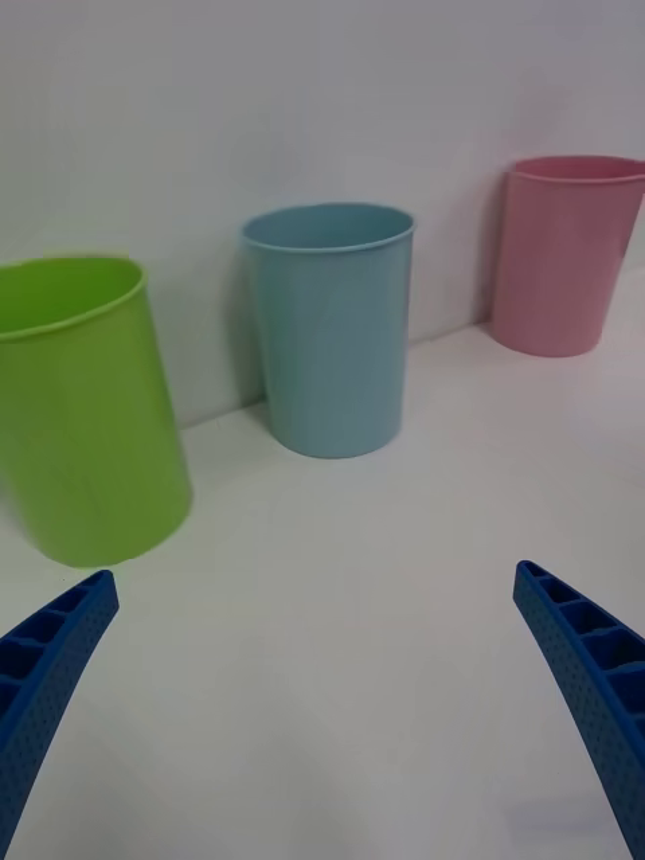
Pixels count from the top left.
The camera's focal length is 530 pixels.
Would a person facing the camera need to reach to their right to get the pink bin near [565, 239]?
no
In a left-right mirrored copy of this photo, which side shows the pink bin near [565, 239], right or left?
left
